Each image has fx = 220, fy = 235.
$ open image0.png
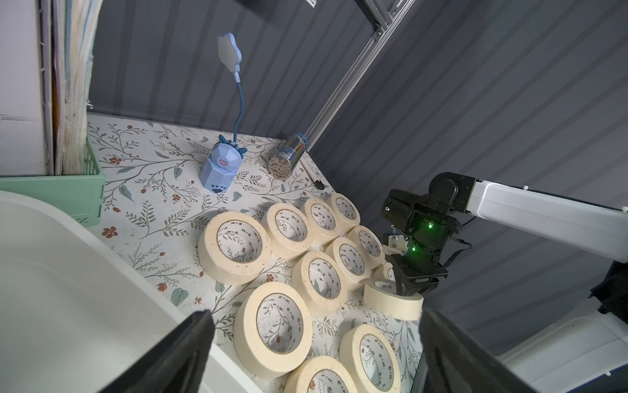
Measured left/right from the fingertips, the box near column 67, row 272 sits 254 mm left.
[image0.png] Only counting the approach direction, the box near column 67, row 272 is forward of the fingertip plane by 107 mm.
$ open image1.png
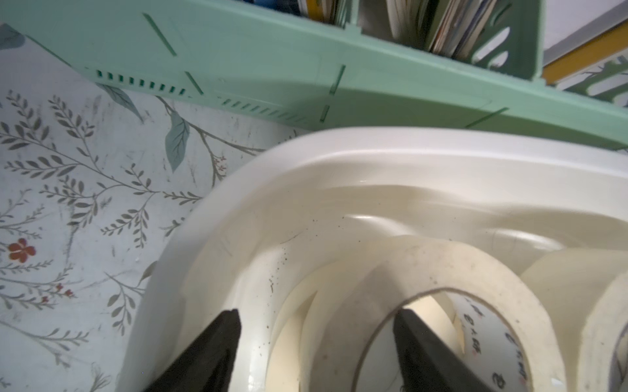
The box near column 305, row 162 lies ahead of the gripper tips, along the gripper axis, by 10 mm.
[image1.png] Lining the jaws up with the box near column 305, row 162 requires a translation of 3 mm left and 63 mm up.
